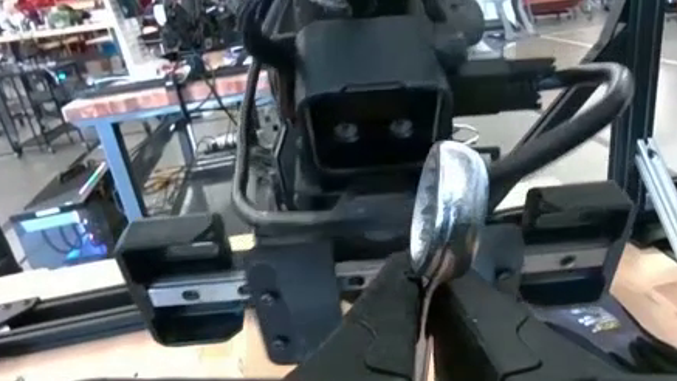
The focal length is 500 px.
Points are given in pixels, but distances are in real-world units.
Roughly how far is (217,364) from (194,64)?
1534 millimetres

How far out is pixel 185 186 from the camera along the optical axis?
268.1cm

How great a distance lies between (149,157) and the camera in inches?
83.74

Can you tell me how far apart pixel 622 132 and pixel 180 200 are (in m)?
2.275

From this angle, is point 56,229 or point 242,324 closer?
point 242,324

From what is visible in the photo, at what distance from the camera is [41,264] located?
1.804 m

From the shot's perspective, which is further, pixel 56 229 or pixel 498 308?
pixel 56 229

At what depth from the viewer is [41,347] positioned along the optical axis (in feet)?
1.760

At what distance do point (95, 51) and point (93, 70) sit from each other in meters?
0.159

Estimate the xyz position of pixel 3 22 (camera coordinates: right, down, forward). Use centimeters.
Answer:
(-273.1, -138.0, 433.3)

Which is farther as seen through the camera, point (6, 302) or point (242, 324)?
point (6, 302)

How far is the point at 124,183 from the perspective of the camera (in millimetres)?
1780

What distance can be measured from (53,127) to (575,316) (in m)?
5.085

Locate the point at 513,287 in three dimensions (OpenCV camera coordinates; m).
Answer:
(0.060, 0.033, 0.168)

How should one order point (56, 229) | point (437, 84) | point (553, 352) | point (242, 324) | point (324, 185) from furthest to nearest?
point (56, 229) > point (242, 324) > point (324, 185) > point (437, 84) > point (553, 352)

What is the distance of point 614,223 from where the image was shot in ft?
0.563

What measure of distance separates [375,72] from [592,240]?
10.1cm

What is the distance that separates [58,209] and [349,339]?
1901mm

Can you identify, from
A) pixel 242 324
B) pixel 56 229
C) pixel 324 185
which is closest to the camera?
pixel 324 185

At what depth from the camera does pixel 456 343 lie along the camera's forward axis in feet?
0.252

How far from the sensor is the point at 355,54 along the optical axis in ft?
0.525

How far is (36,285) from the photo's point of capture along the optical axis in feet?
2.190

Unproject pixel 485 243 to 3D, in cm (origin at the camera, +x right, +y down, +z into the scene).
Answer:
(4.8, 1.7, 16.0)
